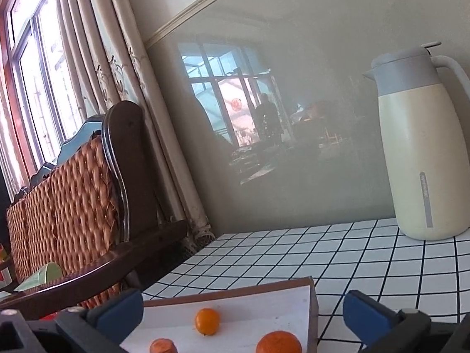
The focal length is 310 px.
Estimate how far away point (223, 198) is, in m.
0.763
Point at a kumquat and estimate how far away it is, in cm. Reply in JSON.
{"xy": [207, 320], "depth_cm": 35.1}
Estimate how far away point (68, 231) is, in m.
0.873
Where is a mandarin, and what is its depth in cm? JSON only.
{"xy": [278, 351], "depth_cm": 25.2}
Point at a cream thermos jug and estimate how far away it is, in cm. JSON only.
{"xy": [424, 153], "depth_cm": 35.2}
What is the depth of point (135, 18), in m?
0.715
